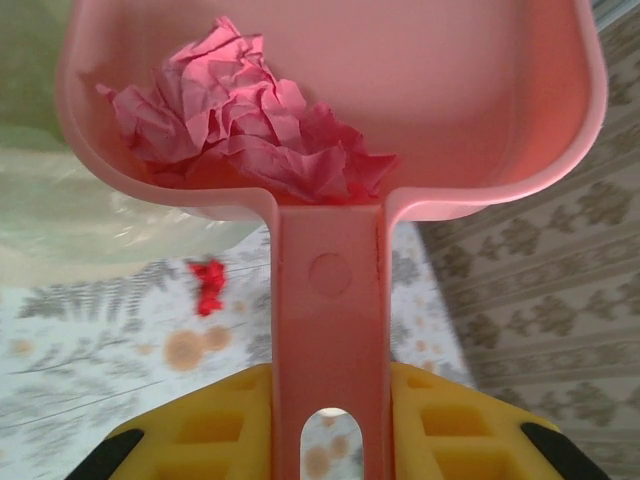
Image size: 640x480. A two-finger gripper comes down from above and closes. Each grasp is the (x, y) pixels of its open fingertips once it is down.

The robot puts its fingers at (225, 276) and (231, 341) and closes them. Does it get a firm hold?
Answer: No

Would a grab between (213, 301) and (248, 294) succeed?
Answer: No

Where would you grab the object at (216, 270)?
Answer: [[213, 254], [217, 318]]

